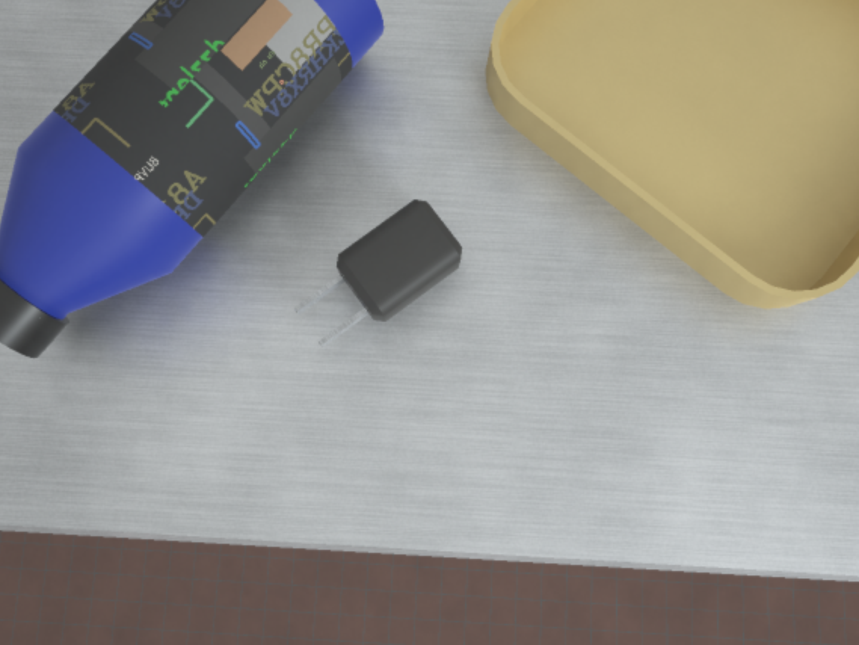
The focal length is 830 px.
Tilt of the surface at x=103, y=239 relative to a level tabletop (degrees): 46
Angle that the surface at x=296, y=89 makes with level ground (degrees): 65
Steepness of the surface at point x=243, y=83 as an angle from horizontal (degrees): 37
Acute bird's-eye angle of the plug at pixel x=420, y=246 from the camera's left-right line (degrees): 37
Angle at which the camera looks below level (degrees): 83
